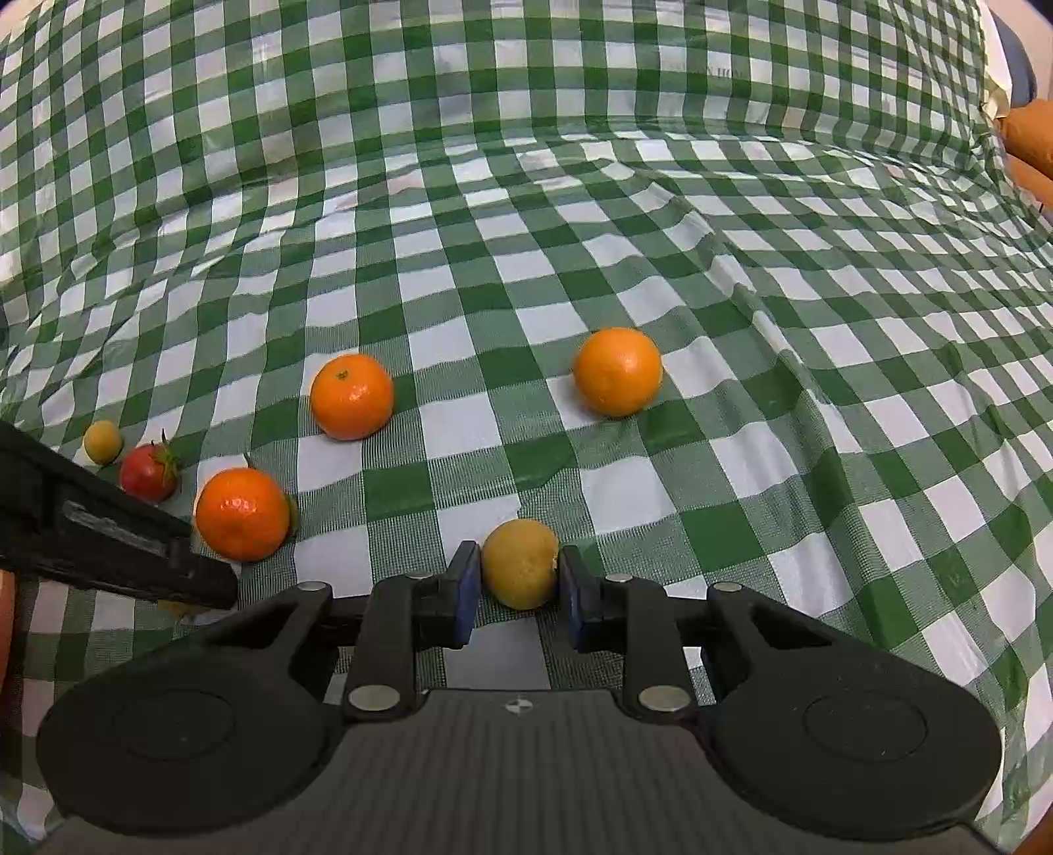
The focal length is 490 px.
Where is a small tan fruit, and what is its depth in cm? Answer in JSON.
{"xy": [520, 550], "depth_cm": 14.0}
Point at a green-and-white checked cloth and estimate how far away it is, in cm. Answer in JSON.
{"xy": [239, 194], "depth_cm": 40.1}
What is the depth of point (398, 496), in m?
0.199
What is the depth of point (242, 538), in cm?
16.7
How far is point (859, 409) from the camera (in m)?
0.213
